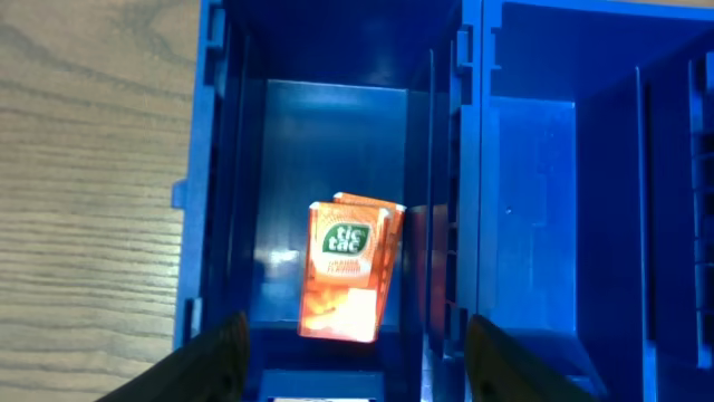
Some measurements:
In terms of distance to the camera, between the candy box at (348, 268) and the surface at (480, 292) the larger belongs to the candy box at (348, 268).
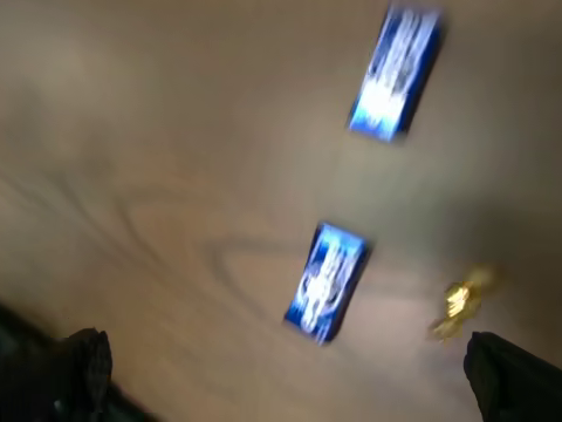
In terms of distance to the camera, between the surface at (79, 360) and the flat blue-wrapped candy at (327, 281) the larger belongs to the flat blue-wrapped candy at (327, 281).
